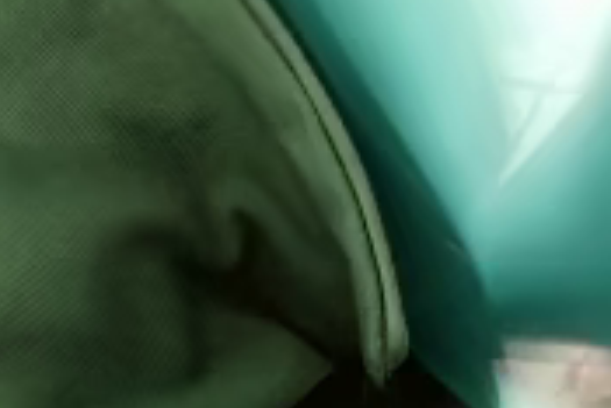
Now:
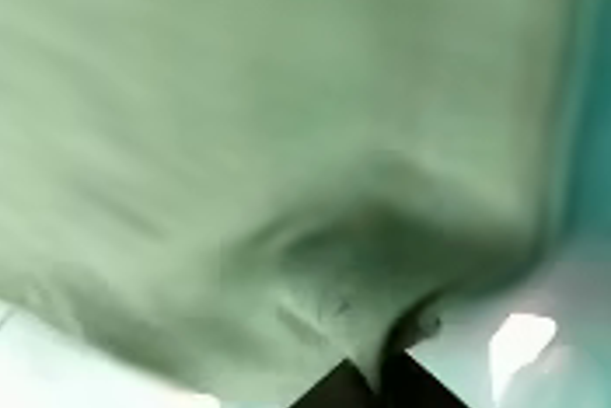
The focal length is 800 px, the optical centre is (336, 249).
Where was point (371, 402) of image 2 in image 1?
on the gripper
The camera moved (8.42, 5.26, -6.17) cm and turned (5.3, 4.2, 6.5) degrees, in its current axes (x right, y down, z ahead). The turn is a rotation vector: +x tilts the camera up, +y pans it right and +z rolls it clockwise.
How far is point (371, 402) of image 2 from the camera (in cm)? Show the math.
In image 1: it moves with the camera, so can't triangulate
Depth ≈ 13.9 cm
